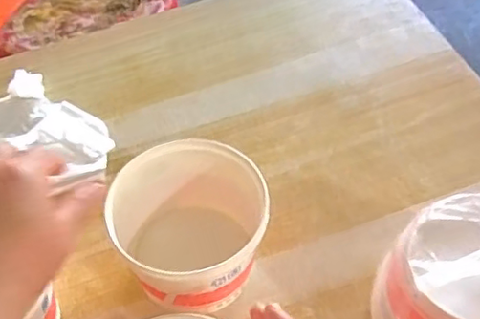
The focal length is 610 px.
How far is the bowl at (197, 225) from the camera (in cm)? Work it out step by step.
Edge pixels: (187, 139), (187, 312)
Real size ≈ 13.8 cm
Size in pixels = 312 - 139 = 173 px
Depth = focal length · real size / size in pixels = 610 · 13.8 / 173 = 48.7 cm
